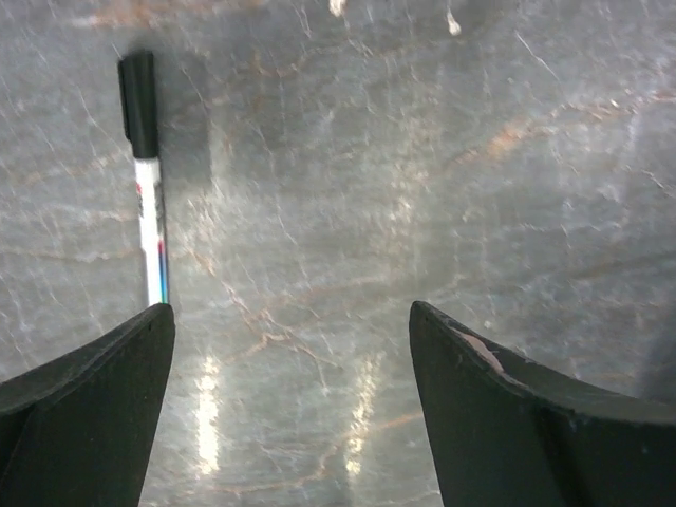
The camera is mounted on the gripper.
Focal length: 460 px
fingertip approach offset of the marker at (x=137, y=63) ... 84 millimetres
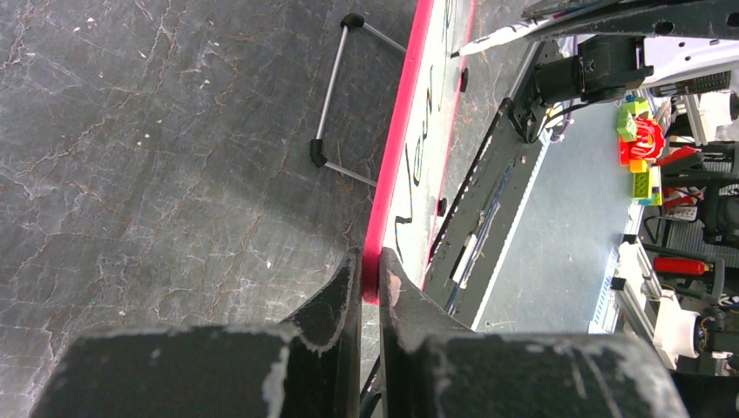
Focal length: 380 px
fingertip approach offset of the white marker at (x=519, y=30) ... 178 millimetres
